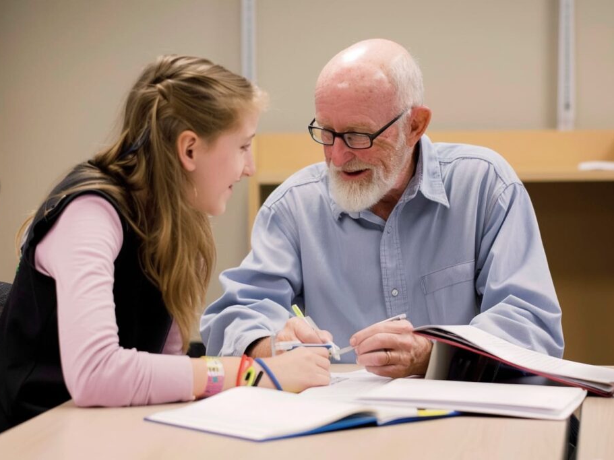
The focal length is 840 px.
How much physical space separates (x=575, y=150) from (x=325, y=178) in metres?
1.74

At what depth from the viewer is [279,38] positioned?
11.8ft

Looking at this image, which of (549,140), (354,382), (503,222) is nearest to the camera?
(354,382)

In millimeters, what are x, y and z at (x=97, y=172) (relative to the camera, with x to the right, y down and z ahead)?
(-339, -93, 1355)

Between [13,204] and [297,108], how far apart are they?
1349 mm

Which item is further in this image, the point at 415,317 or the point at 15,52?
the point at 15,52

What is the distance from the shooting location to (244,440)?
0.95 meters

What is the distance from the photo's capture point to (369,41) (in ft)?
6.06

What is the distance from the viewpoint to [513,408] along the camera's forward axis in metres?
1.09

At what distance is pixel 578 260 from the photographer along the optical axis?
332cm

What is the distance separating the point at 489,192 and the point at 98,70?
2.44m

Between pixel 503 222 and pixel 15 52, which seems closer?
pixel 503 222

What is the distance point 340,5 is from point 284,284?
2.08 m

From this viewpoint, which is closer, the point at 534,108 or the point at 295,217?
the point at 295,217

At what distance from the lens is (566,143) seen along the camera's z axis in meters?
3.31

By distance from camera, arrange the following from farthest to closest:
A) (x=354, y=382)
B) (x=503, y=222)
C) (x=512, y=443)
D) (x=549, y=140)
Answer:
(x=549, y=140) → (x=503, y=222) → (x=354, y=382) → (x=512, y=443)

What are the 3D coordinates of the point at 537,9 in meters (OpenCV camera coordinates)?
(0.94, -0.90, 3.42)

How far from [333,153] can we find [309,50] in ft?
6.18

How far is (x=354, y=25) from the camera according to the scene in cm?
354

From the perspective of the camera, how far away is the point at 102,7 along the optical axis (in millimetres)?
3699

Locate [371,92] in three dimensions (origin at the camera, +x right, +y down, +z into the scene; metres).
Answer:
(0.14, -0.29, 1.78)

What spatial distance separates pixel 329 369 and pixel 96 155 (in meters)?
0.54

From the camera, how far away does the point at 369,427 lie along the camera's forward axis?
102 cm
